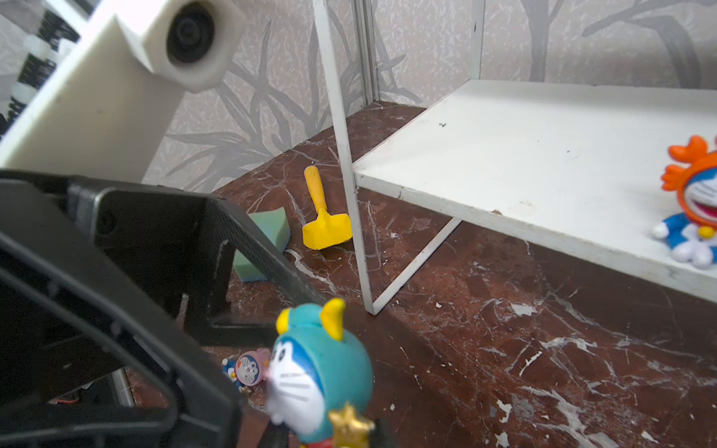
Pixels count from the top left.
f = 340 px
How far apart are the spot at (x=634, y=54) and the spot at (x=647, y=440) in real space, point to point? 505 millimeters
Which of the spot at (x=606, y=110) and the spot at (x=698, y=278) is at the greater distance from the camera? the spot at (x=606, y=110)
Would you say the spot at (x=175, y=100) is behind the spot at (x=647, y=440), depth-wise, from the camera's view? Reply YES or NO. NO
What is the distance between the camera and the spot at (x=634, y=54)? 541 millimeters
Which lies at a shorter distance from the camera: the spot at (x=322, y=423) or the spot at (x=270, y=181)? the spot at (x=322, y=423)
Please estimate how far the spot at (x=270, y=181) lies from the spot at (x=698, y=278). 584 millimeters
